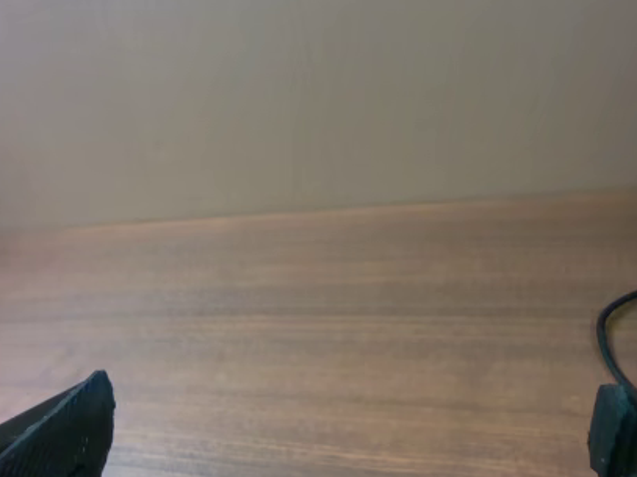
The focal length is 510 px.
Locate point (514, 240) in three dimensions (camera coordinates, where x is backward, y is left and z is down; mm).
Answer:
(-499, -198, 2)

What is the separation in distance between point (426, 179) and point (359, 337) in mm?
270

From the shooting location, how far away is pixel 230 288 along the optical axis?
0.54m

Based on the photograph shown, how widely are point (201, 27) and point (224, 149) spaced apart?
153 mm

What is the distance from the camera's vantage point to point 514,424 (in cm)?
30.7

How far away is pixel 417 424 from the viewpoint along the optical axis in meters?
0.33

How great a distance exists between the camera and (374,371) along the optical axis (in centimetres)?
37.8

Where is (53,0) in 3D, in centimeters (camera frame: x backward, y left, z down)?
(-64.6, 32.8, -29.6)

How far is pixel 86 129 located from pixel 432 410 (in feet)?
2.03

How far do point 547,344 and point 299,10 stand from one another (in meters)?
0.43

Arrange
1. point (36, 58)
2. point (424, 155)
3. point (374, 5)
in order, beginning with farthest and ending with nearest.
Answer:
point (36, 58) → point (424, 155) → point (374, 5)

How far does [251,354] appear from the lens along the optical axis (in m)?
0.43

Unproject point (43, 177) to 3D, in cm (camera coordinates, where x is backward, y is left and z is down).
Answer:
(-79.4, 41.2, -9.2)

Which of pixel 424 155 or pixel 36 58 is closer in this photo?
pixel 424 155

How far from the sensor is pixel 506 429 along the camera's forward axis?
0.31 meters

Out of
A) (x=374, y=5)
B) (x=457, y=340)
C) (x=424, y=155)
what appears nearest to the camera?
(x=457, y=340)

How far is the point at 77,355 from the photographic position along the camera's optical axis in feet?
1.60

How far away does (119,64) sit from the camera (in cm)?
66.3

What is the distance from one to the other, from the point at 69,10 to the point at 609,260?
0.68m

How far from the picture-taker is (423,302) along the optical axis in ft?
1.45

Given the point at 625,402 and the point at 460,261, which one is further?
the point at 460,261

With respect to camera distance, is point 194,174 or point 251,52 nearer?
point 251,52

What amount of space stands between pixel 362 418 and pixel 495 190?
36.3cm
